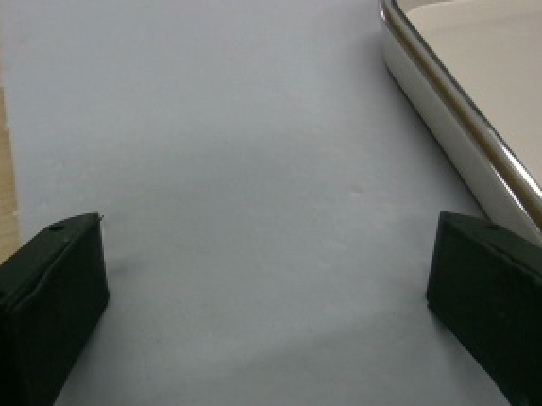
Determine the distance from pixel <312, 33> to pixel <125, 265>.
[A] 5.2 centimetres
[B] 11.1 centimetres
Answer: B
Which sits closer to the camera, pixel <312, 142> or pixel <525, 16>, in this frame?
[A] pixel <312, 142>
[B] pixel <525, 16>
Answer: A
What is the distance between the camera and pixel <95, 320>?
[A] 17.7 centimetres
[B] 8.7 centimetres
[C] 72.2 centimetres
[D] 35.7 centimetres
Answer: B
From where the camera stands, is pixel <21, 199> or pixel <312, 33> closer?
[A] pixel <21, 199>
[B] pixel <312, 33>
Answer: A
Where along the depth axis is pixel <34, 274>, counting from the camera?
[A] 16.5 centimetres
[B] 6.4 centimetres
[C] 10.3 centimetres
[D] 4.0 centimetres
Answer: B
